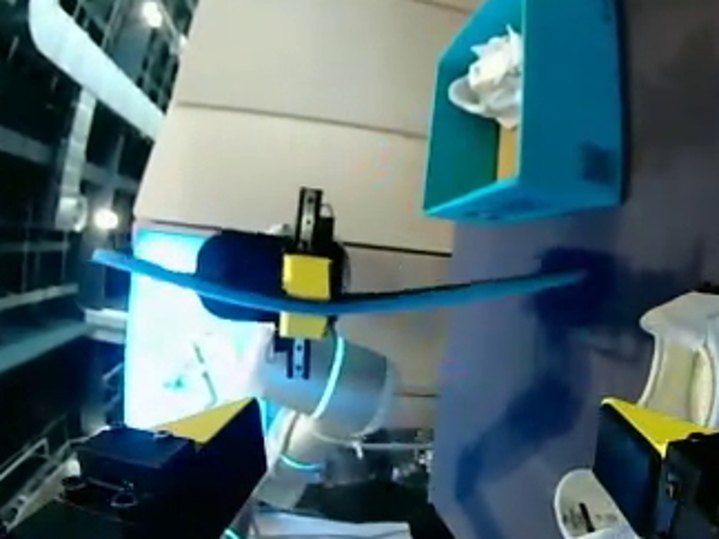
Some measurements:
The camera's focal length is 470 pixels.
Tell me how far into the scene the point at (220, 69) sits, measured from the camera. Use m. No need to be exact.

2.2 m

Check if the point at (340, 78) is closer to camera than the point at (109, 340).

yes

need distance the point at (644, 373) to the point at (171, 537)
Use m. No need to be exact.

0.5 m

Depth of the point at (644, 373) from the viewer? Use m. No need to be exact.

0.4 m

Is the separation between the point at (373, 118) and the camera under 1 m?

no

depth from camera for the point at (147, 63)
Use m. No need to be exact.

5.6 m

